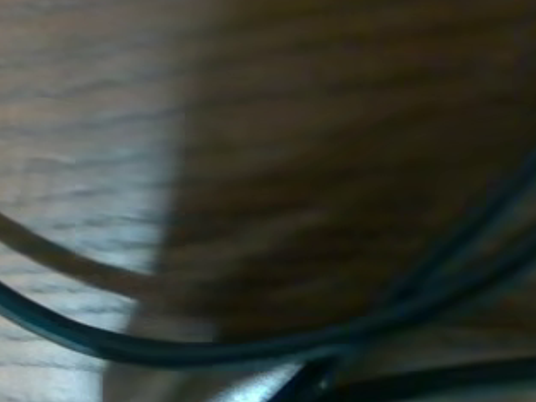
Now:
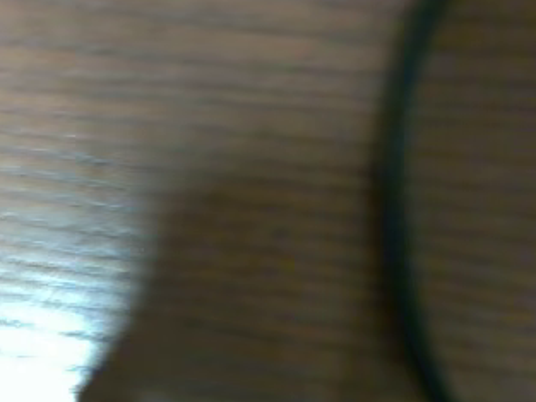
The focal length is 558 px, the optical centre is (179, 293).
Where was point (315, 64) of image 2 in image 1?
out of view
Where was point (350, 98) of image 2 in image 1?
out of view
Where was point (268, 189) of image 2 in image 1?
out of view
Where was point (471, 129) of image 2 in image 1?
out of view
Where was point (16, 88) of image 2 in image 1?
out of view
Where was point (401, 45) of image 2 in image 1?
out of view
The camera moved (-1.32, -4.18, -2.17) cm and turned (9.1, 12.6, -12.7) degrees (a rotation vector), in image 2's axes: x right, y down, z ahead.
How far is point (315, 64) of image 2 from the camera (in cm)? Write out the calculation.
Match in image 1: out of view, so can't triangulate
Depth by eye ~ 9.0 cm
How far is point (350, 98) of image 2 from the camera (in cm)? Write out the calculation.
Match in image 1: out of view, so can't triangulate
Depth by eye ~ 9.0 cm
